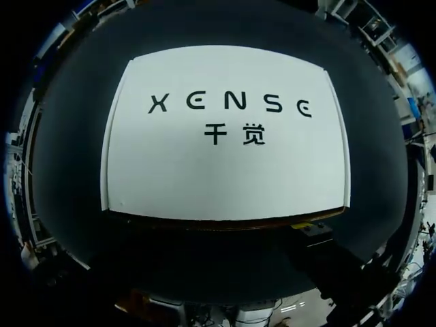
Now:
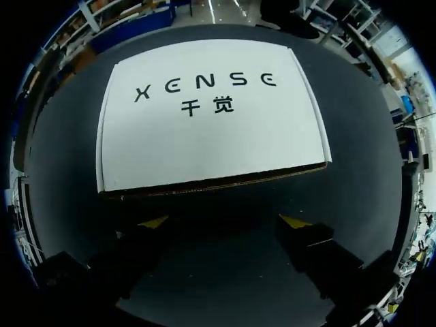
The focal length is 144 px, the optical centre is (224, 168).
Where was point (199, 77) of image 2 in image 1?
moved
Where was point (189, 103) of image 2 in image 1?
moved
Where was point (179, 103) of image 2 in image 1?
moved
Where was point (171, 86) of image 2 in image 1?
moved
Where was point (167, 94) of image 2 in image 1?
moved
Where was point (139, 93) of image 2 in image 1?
moved
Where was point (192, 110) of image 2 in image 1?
moved
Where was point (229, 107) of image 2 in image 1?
moved
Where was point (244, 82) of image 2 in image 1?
moved
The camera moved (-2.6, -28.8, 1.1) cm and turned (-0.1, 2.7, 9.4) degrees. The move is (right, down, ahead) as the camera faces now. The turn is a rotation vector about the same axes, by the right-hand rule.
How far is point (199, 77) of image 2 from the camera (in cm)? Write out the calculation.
Match in image 1: it moved, so can't triangulate
Estimated depth ≈ 9.7 cm
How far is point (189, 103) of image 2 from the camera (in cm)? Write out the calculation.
Match in image 1: it moved, so can't triangulate
Estimated depth ≈ 9.5 cm
